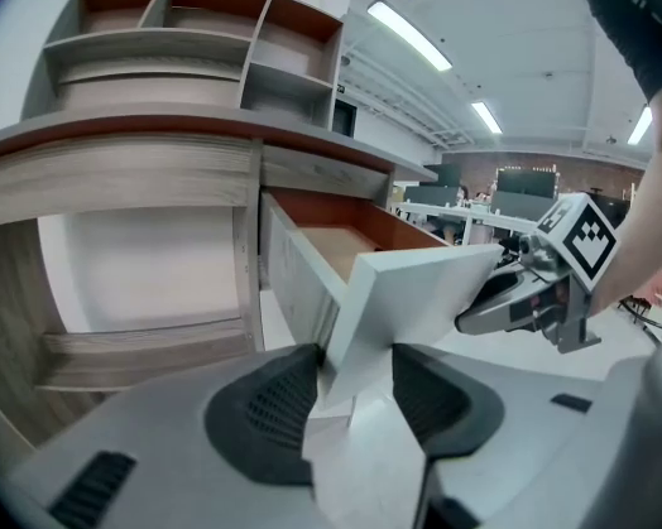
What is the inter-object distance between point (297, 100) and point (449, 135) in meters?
5.025

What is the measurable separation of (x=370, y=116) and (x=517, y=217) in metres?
3.342

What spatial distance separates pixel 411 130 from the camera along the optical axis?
3611mm

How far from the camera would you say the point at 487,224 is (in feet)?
4.917

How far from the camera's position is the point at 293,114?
1.526 feet

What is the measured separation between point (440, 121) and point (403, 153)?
1.067 meters

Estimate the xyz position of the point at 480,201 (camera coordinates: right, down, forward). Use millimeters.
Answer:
(1589, -670, 1605)

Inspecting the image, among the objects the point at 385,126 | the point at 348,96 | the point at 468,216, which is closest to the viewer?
the point at 468,216

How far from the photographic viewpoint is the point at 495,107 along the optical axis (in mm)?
1959

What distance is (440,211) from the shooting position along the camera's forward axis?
6.365ft

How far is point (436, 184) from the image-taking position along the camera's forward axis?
2047 millimetres

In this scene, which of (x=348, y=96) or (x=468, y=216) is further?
(x=348, y=96)

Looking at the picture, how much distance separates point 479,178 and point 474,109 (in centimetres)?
188.8

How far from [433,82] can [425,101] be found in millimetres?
449

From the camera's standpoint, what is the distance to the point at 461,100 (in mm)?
2126

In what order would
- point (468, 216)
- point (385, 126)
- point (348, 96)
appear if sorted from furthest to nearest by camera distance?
point (385, 126), point (348, 96), point (468, 216)

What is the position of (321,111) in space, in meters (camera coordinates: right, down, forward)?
(-0.037, -0.424, 0.442)

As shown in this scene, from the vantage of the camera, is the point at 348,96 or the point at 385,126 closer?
the point at 348,96

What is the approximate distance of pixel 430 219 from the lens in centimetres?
242.3

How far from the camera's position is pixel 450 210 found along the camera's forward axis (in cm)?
181.7

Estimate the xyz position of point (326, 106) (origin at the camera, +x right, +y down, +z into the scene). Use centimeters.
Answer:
(-2.3, -42.4, 42.1)

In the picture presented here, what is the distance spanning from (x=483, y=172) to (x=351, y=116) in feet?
11.190
